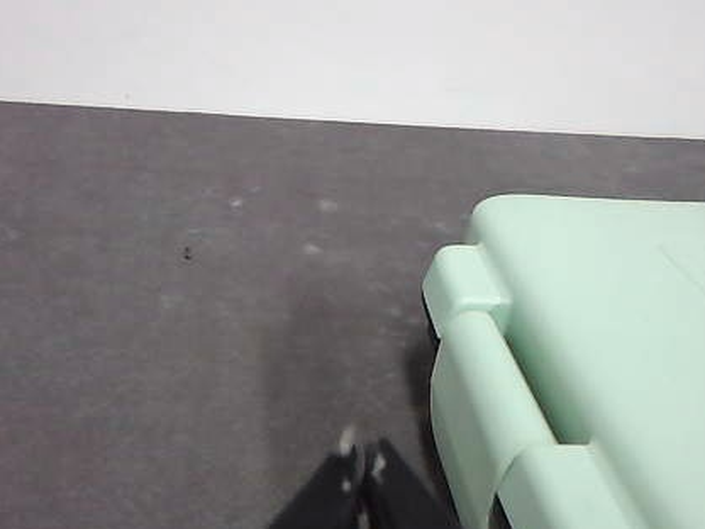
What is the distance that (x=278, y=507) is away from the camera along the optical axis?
0.292m

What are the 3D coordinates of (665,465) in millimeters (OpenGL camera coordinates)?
(81, -52, -198)

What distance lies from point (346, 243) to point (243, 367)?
0.495 feet

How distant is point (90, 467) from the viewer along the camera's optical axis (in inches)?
11.88

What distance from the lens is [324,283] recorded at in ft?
1.472

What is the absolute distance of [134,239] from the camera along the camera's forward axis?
18.68 inches

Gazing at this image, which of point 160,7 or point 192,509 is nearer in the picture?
point 192,509

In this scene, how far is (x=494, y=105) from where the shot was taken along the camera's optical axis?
742mm

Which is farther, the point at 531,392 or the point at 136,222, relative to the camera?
the point at 136,222

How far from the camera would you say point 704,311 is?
0.890 ft

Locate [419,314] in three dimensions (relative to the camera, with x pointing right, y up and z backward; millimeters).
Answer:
(37, -28, -427)

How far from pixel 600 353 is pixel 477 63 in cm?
52.5

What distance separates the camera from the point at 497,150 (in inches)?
27.21

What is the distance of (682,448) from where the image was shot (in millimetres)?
204

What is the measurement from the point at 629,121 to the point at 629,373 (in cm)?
59.3

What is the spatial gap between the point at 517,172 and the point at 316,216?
20.5 centimetres

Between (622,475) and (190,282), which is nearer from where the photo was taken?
(622,475)
